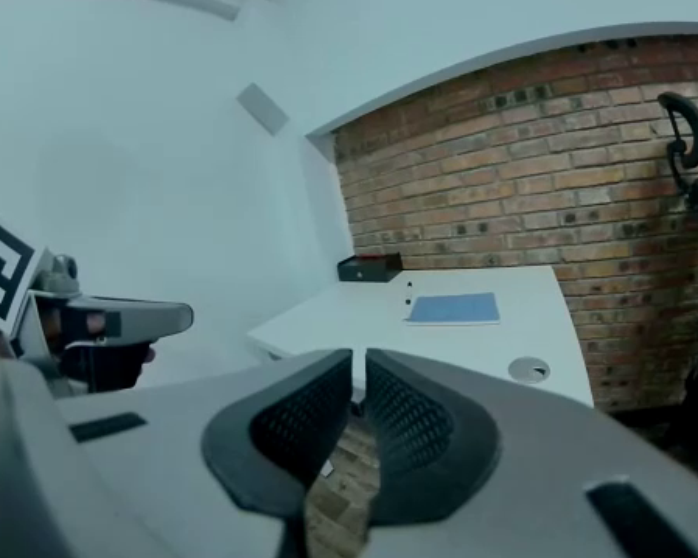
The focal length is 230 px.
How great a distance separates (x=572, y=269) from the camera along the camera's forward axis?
584mm

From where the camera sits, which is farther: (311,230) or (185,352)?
(311,230)

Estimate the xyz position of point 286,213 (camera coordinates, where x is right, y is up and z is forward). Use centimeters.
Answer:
(-28.0, 28.5, 99.9)

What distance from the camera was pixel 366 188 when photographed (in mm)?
962

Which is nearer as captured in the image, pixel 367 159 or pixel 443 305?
pixel 443 305

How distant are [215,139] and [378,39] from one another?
0.708 m

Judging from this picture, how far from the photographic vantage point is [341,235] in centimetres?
105.5

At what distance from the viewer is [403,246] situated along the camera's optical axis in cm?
94.4

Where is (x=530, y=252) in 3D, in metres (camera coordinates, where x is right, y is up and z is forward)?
(0.603, 0.068, 0.655)

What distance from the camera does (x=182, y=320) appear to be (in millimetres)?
169

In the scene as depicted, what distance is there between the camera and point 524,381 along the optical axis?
298mm

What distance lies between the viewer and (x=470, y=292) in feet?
2.053

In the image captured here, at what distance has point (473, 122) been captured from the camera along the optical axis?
0.616 meters

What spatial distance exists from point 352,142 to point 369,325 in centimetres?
78.8

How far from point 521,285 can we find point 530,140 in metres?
0.457

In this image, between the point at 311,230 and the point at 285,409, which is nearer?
the point at 285,409

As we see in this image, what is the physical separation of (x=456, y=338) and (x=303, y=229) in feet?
2.419

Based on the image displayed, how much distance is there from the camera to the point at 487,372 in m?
0.347

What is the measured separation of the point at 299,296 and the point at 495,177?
916mm

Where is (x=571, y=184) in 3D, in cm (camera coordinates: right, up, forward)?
(68.2, 26.2, 50.6)

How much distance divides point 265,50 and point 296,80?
0.229 m
